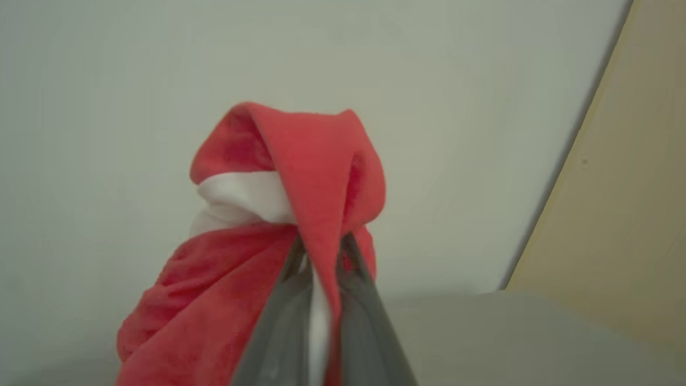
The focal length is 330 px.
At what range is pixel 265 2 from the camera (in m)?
0.363

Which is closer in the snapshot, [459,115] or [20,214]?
[20,214]

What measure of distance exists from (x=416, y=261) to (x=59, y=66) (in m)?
0.576

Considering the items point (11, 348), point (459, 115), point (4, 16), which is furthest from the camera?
point (459, 115)

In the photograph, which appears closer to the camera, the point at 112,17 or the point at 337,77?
the point at 112,17

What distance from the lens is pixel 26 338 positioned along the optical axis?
0.342m

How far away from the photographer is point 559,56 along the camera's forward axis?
2.023 ft

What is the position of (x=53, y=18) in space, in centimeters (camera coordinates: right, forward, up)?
(-25.6, 28.5, 15.5)

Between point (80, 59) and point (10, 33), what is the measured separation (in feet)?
0.185

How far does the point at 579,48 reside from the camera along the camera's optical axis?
63.5 cm

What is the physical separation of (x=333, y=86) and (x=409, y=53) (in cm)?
12.0

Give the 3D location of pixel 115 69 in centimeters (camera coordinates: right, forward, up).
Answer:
(-21.7, 31.4, 11.8)

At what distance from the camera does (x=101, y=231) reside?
0.350m

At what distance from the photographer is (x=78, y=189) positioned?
328mm

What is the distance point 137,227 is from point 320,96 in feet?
0.893

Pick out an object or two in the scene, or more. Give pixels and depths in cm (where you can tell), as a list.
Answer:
- pale wall (79, 60): 29.9 cm
- bright red garment (210, 303)

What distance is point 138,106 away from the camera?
0.333 meters

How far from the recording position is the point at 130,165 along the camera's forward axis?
13.60 inches
